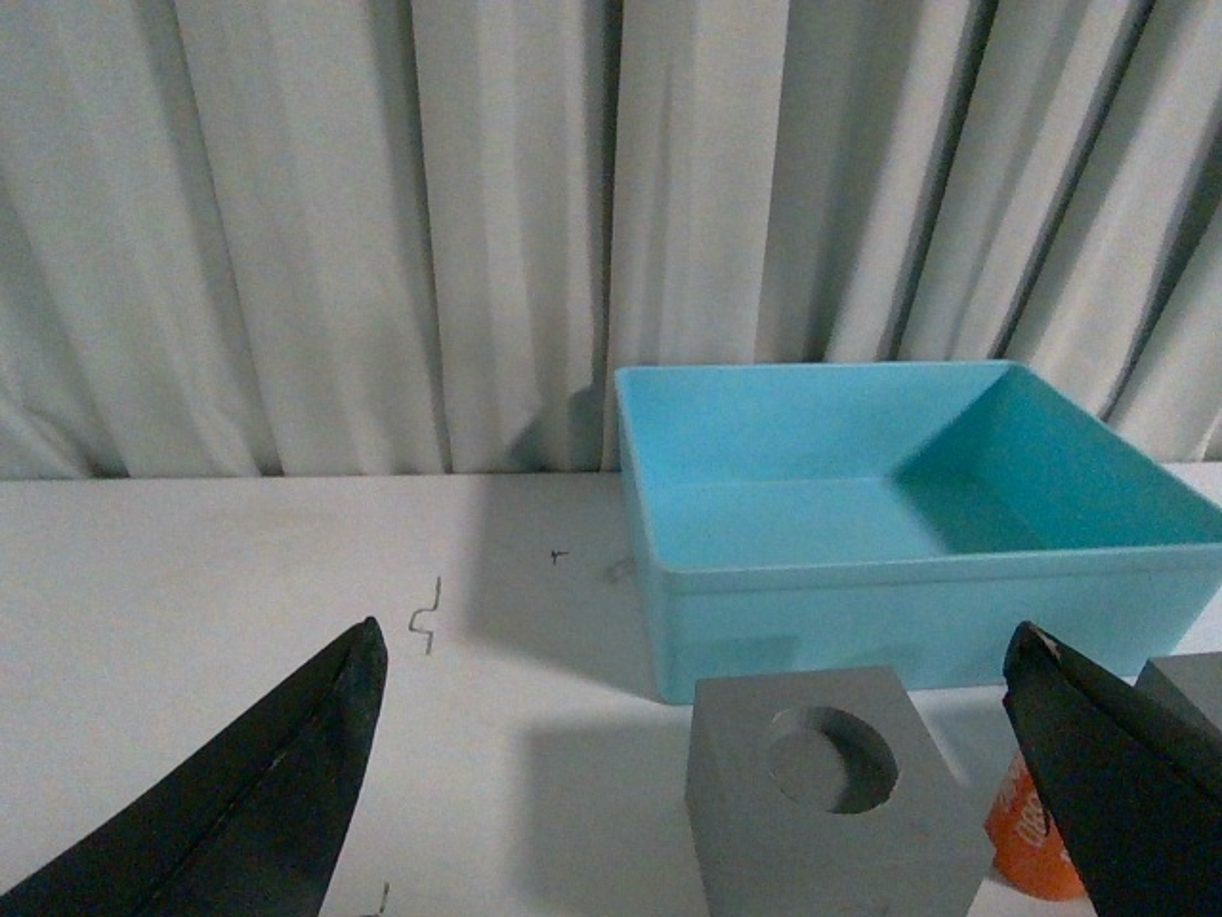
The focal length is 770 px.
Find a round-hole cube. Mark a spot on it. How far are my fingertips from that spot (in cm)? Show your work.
Where the fingertips would meet: pixel (677, 630), depth ≈ 10.2 cm
Round-hole cube: pixel (820, 803), depth ≈ 29.1 cm
Forward = object depth - fingertip depth = 29.1 - 10.2 = 18.9 cm
Right of the fingertips ≈ 7.2 cm
Down from the fingertips ≈ 10.7 cm
Total distance = sqrt(forward^2 + right^2 + down^2) = sqrt(18.9^2 + 7.2^2 + 10.7^2) = 22.9 cm
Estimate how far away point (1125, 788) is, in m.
0.08
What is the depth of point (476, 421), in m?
0.60
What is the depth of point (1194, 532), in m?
0.42
